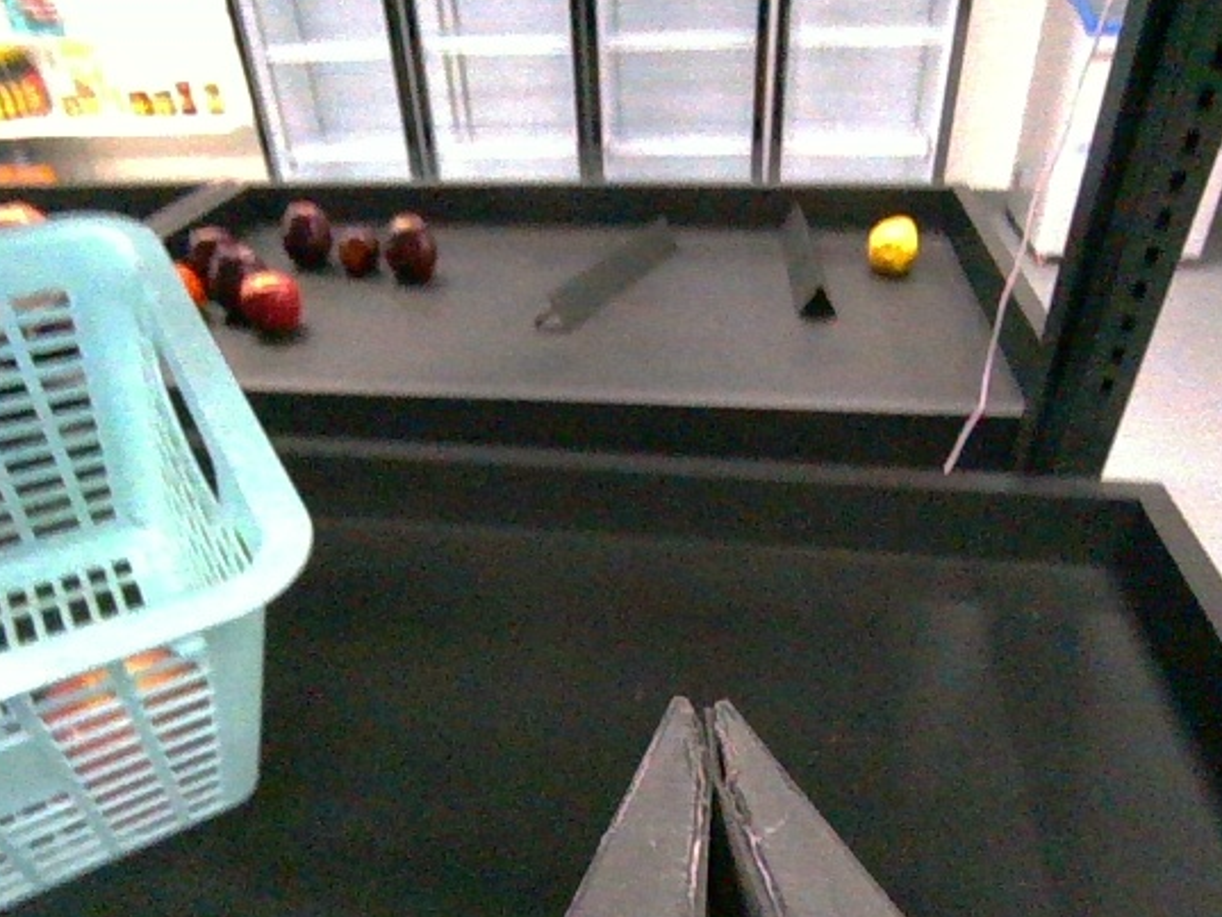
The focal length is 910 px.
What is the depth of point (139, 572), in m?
0.525
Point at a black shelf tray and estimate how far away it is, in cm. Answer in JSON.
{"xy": [808, 633], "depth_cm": 68.3}
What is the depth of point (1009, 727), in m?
0.605
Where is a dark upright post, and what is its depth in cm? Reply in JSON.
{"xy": [1138, 226], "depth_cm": 60.6}
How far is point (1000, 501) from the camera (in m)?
0.717
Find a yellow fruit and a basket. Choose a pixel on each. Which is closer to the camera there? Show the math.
Yellow fruit: at (893, 244), depth ≈ 123.6 cm
Basket: at (83, 544), depth ≈ 52.9 cm
Comparison: 52.9 < 123.6
Closer to the camera: basket
